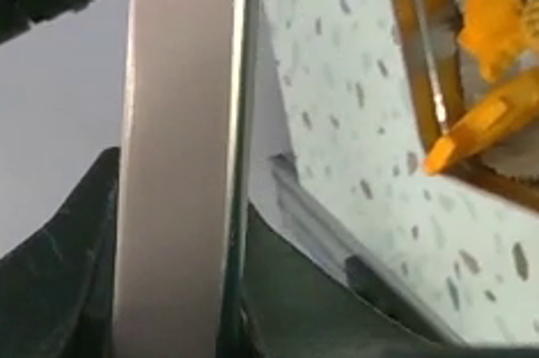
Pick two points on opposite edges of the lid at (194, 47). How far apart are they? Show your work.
Real size ≈ 1.1 cm
Opposite edges: (129, 44), (255, 50)
Size in pixels = √((255 − 129)² + (50 − 44)²) = 126 px
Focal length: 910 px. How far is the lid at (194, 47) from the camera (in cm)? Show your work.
Depth = focal length × real size / size in pixels = 910 × 1.1 / 126 = 7.9 cm
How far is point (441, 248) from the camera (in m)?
0.55
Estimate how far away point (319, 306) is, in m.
0.08
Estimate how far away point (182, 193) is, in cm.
7.8
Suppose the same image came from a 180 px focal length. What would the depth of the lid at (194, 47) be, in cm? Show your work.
Depth = focal length × real size / size in pixels = 180 × 1.1 / 126 = 1.6 cm
